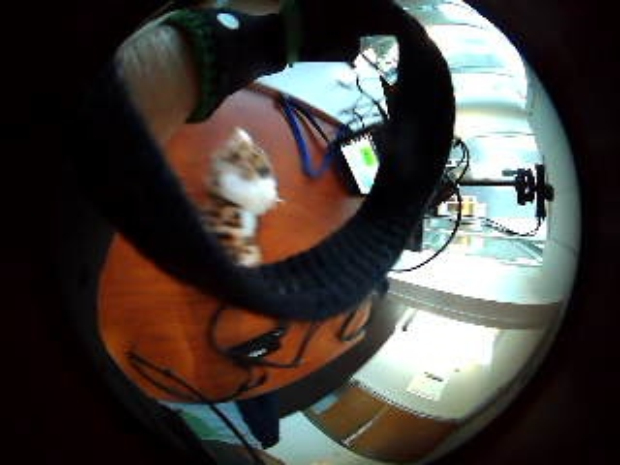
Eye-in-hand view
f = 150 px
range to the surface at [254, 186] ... 16.8 centimetres
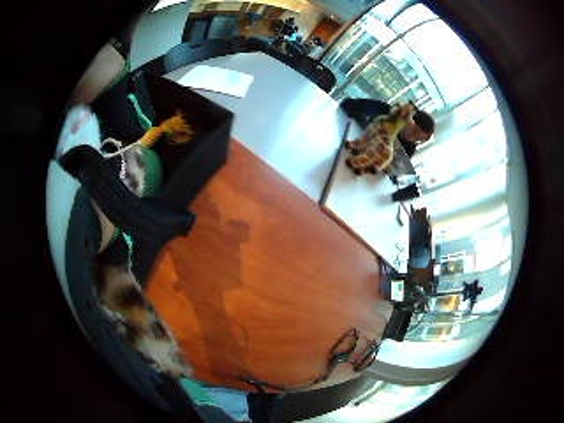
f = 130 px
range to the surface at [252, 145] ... 34.6 centimetres
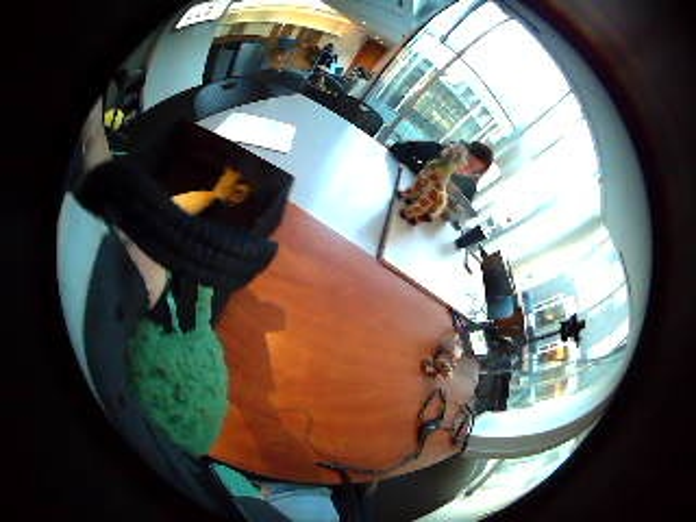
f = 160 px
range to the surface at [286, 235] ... 35.9 centimetres
